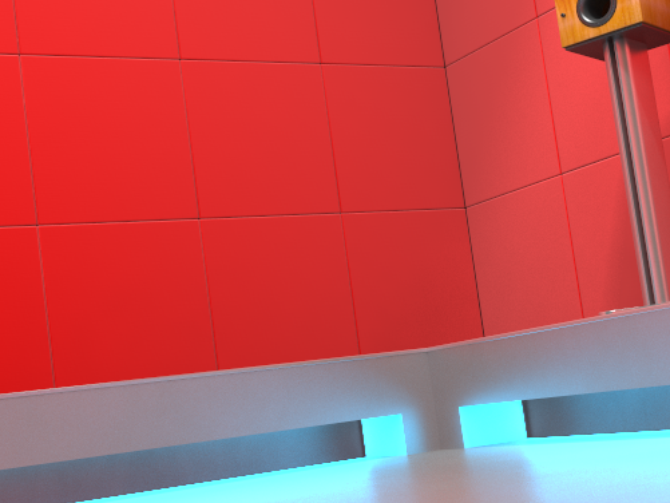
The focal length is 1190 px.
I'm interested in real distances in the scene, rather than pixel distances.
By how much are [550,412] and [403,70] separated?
5.23 feet

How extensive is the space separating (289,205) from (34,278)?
2.83 ft

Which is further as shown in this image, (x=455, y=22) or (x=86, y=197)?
(x=455, y=22)

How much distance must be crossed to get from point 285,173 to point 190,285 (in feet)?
1.65

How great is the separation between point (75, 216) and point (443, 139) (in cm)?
135

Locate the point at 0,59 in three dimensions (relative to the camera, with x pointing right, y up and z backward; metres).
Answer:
(-0.95, 0.55, -3.37)

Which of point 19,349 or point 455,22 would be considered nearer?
point 19,349

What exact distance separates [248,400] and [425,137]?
164cm

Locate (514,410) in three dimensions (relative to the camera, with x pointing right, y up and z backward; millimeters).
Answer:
(441, -391, -2927)

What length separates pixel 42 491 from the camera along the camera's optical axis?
2617 mm

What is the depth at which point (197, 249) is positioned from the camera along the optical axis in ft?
11.7

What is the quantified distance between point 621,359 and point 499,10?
1.82 m

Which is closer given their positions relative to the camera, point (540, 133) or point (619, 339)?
point (619, 339)

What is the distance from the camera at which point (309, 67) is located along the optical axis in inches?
153

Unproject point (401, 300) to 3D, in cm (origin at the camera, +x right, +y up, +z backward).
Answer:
(22, -16, -390)

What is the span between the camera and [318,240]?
378cm

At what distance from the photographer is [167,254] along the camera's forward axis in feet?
11.5

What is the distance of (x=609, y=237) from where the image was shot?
3505mm

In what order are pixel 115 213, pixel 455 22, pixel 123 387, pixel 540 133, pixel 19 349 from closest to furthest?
pixel 123 387 → pixel 19 349 → pixel 115 213 → pixel 540 133 → pixel 455 22

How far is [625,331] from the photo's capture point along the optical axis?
2358 mm

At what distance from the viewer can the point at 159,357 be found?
3.45 meters

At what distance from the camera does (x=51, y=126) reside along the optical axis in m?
3.41

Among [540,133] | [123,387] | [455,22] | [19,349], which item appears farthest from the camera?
[455,22]
